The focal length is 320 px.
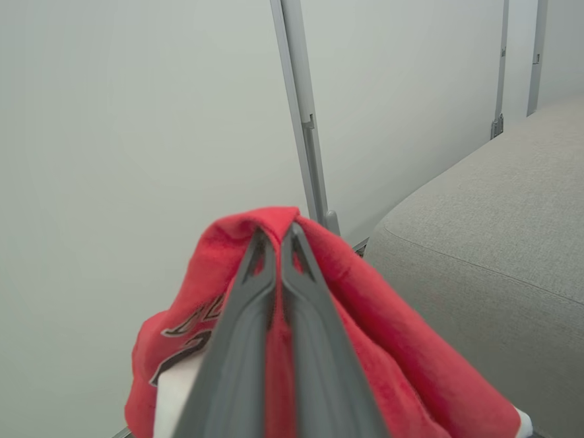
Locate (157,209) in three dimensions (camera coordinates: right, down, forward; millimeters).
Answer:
(-234, -17, 555)

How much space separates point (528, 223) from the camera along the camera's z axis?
1.496 ft

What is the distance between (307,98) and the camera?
0.717 m

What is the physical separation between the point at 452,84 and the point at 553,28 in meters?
0.413

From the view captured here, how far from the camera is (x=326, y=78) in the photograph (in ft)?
2.422

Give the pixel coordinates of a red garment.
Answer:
[386, 352]

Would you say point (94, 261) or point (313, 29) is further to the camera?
point (313, 29)

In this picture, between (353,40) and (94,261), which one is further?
(353,40)

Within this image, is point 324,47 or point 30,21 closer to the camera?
point 30,21

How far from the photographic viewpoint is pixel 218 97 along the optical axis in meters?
0.575

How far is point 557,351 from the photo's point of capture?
0.375 meters

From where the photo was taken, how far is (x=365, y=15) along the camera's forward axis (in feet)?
2.502

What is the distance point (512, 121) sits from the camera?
4.327 ft

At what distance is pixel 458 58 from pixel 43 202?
4.017 ft

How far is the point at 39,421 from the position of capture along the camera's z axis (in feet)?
1.683

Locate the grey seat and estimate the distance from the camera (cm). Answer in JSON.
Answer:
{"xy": [557, 247], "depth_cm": 41.1}

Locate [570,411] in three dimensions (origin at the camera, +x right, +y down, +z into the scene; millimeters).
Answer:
(336, 234, 384)

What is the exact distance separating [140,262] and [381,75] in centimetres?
74.2

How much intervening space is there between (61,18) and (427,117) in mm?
996
